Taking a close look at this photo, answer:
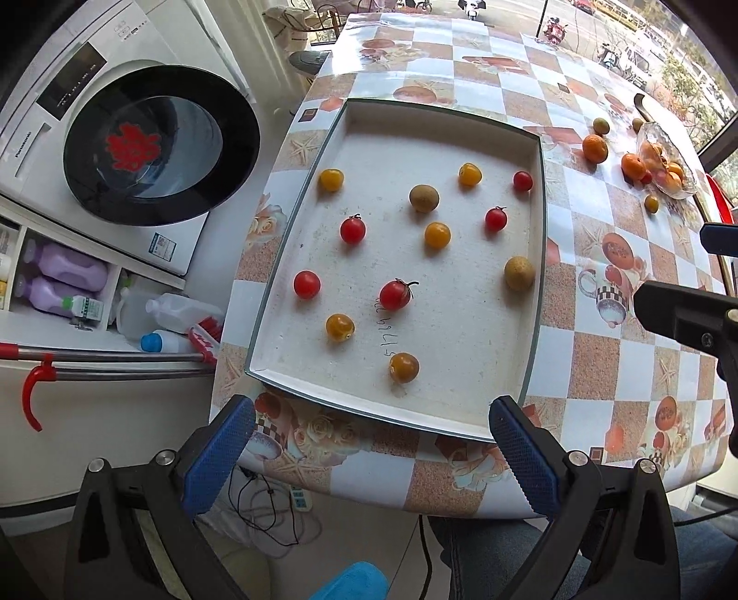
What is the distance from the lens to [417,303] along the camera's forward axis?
0.226 meters

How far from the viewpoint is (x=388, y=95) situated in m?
0.272

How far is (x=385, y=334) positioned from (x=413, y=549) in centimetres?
83.7

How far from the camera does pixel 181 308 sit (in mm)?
665

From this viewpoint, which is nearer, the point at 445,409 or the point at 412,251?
the point at 445,409

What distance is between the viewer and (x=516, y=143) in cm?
22.9

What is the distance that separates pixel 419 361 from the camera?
219mm

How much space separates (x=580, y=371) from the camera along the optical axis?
205 millimetres

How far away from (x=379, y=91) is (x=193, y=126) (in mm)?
613

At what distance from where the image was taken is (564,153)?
9.38 inches

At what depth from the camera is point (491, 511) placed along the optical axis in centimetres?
19.1

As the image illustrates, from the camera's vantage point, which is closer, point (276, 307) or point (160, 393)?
point (276, 307)

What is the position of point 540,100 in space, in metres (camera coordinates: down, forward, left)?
(-0.292, 0.252, -0.230)

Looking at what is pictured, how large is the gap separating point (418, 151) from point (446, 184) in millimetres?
50

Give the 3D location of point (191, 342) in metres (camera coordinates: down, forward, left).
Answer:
(0.076, 0.675, 0.502)

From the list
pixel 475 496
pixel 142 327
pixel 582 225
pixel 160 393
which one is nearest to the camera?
pixel 475 496

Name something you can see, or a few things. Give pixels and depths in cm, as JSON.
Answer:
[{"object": "tray", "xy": [538, 259], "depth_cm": 20.1}]

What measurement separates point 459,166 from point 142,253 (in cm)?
86.6
